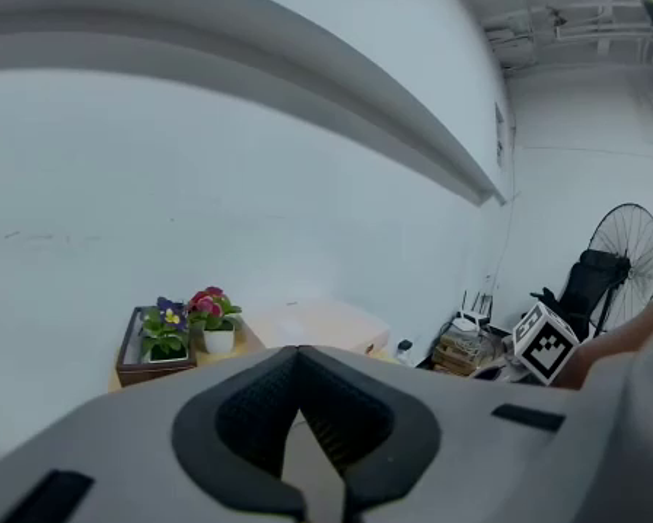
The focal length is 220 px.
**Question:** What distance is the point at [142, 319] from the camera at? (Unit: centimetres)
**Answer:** 28.5 centimetres.

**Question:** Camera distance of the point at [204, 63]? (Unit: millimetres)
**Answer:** 324 millimetres.

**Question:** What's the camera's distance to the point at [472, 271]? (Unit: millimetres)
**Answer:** 2013 millimetres.

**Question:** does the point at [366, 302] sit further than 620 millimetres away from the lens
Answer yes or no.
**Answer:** Yes.

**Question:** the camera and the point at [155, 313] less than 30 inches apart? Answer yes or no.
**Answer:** Yes.

